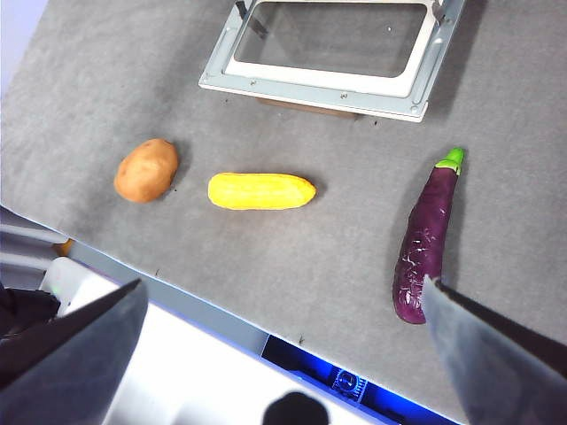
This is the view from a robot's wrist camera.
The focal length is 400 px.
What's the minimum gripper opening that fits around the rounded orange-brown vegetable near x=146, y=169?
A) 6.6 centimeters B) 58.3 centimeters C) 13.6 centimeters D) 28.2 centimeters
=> A
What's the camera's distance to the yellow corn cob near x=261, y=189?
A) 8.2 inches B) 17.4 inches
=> B
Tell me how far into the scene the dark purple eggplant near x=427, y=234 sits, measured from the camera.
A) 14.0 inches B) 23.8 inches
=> A
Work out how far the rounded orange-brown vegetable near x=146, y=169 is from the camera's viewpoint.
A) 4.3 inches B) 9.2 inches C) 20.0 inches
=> C
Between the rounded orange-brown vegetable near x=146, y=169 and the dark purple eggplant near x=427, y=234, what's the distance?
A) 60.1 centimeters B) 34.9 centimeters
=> B
